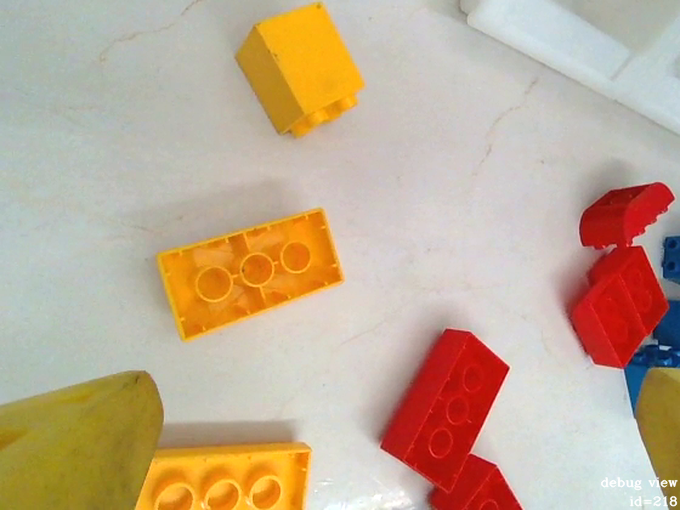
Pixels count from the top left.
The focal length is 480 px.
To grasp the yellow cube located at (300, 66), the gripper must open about 42 millimeters.
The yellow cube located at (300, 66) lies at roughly 183 millimeters from the camera.
